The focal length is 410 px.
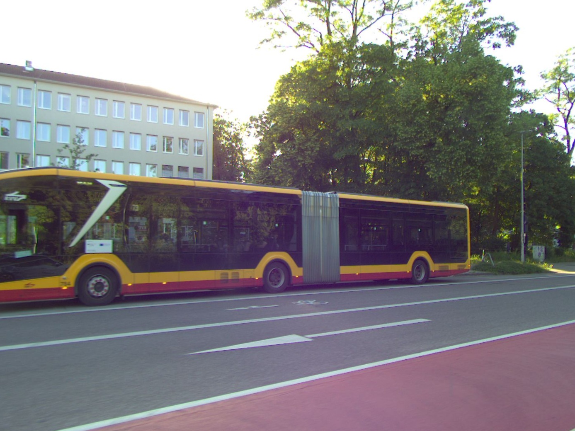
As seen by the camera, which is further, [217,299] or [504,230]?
[504,230]

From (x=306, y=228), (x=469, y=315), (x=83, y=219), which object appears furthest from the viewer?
(x=306, y=228)

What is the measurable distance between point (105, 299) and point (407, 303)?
287 inches

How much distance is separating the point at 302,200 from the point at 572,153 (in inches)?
1707

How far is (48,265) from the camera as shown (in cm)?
916

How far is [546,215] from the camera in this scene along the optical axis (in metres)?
35.6

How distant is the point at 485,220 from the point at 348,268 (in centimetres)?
3246

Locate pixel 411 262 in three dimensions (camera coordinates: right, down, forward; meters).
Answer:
(4.82, 1.76, 16.18)

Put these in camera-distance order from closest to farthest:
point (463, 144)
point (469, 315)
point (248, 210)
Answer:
point (469, 315), point (248, 210), point (463, 144)

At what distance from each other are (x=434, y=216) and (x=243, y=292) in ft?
30.6

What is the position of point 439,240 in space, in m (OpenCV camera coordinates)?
(6.38, 1.00, 17.49)

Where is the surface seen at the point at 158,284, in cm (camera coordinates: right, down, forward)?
(-339, 173, 1050)

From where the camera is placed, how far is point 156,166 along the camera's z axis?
46.0 metres

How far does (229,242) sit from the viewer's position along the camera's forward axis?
1188cm

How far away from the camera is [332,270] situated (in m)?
14.0

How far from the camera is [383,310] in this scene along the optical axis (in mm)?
8586

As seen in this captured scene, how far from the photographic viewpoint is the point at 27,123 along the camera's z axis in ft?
133

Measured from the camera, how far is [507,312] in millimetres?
8227

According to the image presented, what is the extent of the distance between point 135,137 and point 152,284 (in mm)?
39452

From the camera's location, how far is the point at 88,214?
38.9 ft

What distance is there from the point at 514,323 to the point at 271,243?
713cm

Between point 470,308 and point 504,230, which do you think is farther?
point 504,230

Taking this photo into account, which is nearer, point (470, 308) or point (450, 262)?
point (470, 308)
